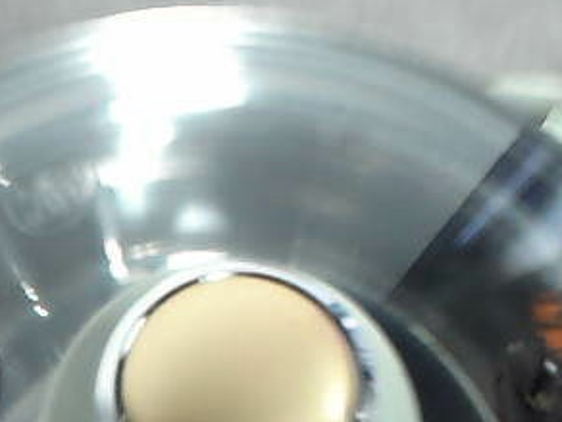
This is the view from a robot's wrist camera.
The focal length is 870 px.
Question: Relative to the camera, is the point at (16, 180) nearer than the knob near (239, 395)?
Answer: No

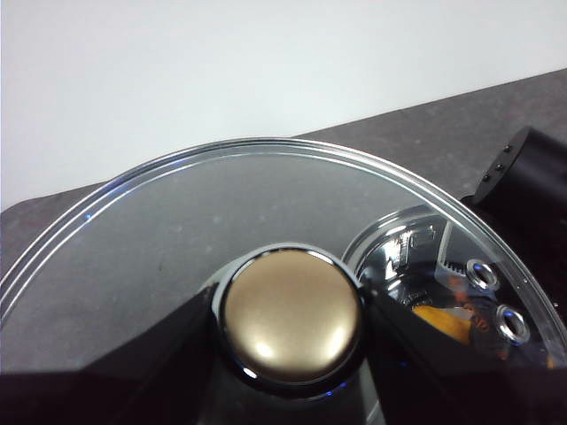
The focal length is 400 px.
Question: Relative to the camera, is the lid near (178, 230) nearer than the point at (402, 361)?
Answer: No

